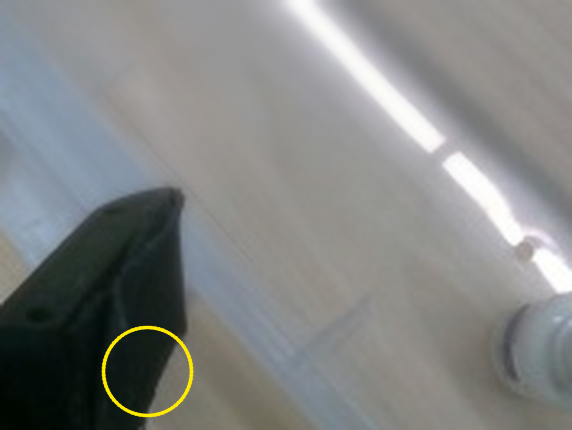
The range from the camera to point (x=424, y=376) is 225 mm.
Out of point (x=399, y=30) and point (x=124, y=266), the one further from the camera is point (x=399, y=30).
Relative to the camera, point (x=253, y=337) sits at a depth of 233 mm.
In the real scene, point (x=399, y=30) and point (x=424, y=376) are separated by 119 mm, point to point.
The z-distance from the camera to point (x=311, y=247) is 235 mm.
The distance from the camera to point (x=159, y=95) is 249 mm.
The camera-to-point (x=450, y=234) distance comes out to 231 mm.
